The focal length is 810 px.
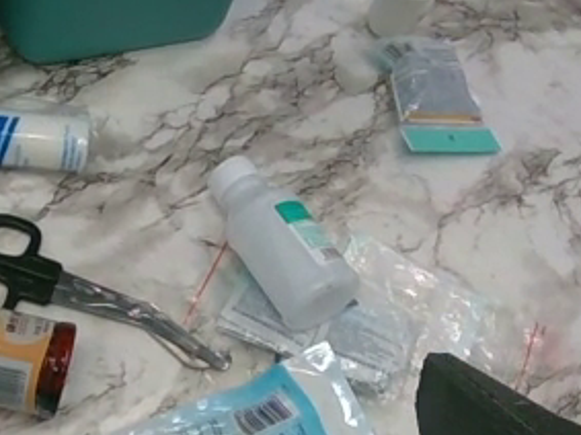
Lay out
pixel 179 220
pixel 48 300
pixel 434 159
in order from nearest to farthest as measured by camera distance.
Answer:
1. pixel 48 300
2. pixel 179 220
3. pixel 434 159

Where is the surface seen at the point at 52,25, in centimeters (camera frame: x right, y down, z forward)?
(-13.5, -10.9, 45.3)

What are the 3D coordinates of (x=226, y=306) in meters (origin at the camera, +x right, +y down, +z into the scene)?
(-0.035, 0.048, 0.431)

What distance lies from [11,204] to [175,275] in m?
0.097

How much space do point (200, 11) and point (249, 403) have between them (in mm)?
248

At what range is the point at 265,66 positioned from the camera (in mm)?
545

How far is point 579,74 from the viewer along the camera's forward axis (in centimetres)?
65.8

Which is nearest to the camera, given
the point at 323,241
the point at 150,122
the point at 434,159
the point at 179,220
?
the point at 323,241

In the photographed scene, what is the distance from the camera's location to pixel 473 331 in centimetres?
48.2

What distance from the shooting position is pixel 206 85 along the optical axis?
518 mm

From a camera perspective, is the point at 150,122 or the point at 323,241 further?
the point at 150,122

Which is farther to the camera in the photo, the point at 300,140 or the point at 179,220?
the point at 300,140

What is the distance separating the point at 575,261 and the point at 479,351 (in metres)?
0.116

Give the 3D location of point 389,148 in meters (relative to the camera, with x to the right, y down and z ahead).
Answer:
(0.064, -0.044, 0.543)

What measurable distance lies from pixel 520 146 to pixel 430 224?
114 millimetres

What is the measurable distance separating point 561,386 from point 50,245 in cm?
30.8

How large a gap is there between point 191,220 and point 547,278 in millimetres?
234

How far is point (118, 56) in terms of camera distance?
0.505 metres

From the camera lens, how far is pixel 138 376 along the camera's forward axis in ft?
1.301

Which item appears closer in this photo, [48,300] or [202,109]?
[48,300]

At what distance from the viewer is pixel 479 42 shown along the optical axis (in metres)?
0.636

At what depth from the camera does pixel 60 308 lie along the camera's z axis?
0.400 metres

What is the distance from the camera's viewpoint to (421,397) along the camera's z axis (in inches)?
5.74
